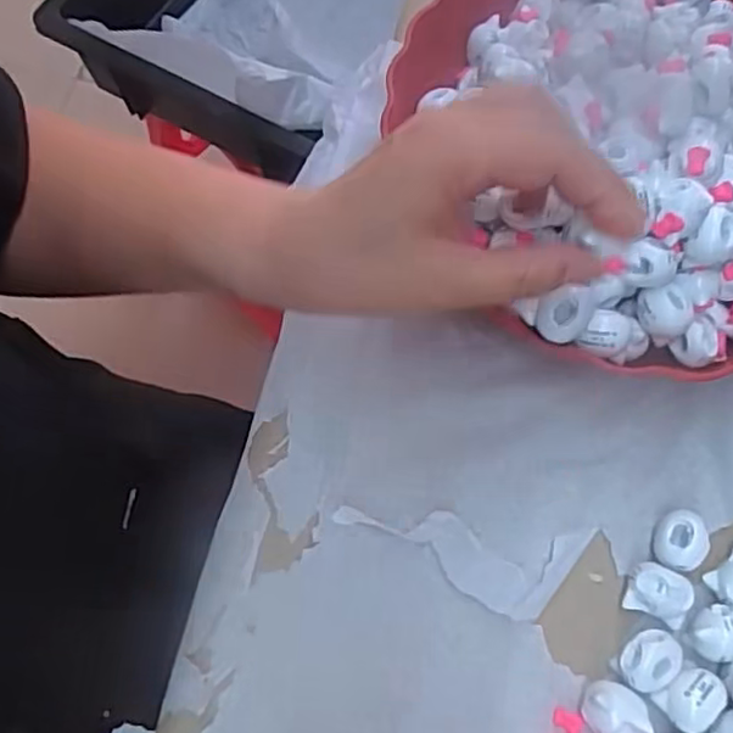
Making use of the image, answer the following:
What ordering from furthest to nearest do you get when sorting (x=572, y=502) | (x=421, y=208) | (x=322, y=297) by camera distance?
(x=572, y=502)
(x=322, y=297)
(x=421, y=208)

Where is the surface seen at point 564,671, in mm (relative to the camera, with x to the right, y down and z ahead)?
(82, 126, 309)

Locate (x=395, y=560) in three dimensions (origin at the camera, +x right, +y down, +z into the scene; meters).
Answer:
(0.012, 0.083, 0.319)

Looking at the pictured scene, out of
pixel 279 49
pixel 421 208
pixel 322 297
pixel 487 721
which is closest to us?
pixel 421 208

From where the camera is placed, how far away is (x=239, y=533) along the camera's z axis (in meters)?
0.327

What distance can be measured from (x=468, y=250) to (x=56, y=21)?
1.890 ft

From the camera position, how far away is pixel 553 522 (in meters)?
0.329

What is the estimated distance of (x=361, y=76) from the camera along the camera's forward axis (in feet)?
1.324

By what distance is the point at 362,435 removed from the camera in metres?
0.341

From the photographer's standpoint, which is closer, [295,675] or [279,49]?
[295,675]

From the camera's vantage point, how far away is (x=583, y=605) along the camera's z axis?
1.045 feet

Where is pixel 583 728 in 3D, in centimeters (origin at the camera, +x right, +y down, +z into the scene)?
(8.7, 14.5, 30.0)

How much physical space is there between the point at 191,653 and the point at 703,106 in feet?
1.073

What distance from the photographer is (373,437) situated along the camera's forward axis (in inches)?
13.35

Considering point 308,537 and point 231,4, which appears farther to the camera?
point 231,4

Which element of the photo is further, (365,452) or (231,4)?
(231,4)

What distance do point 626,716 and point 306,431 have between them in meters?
0.174

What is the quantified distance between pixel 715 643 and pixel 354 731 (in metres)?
0.147

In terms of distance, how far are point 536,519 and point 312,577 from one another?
10.1 centimetres

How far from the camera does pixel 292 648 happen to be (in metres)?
0.311

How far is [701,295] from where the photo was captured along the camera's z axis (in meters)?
0.326

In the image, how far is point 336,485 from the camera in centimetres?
33.0
